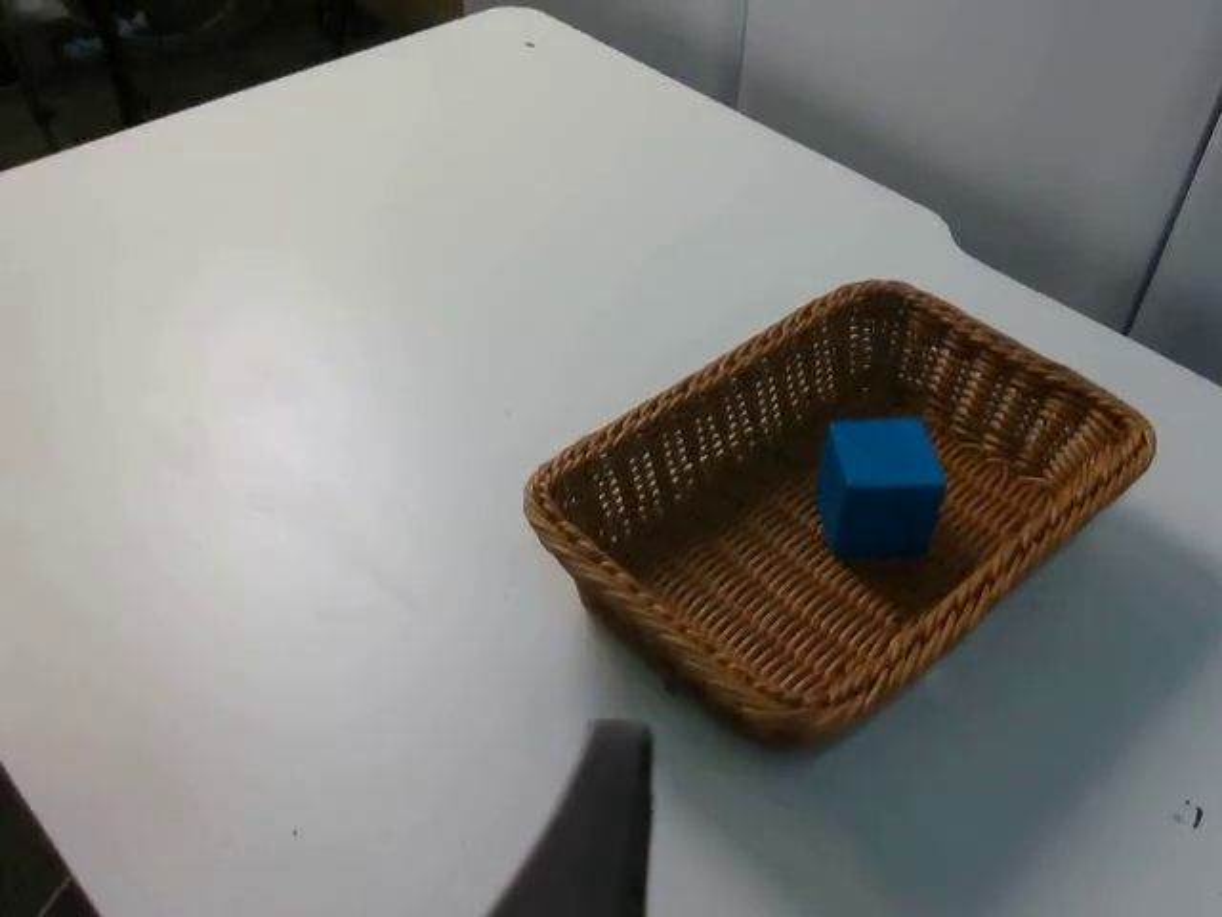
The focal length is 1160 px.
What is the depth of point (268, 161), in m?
0.87
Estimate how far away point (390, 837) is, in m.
0.49
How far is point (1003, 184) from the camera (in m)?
0.84
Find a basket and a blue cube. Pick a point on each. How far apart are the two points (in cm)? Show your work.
Basket: at (680, 516), depth ~ 60.7 cm
Blue cube: at (881, 478), depth ~ 55.7 cm
Gap across the image ~ 9.5 cm
Depth gap = 60.7 - 55.7 = 5.0 cm
Total distance = sqrt(gap across the image**2 + depth gap**2) = sqrt(9.5**2 + 5.0**2) = 10.7 cm
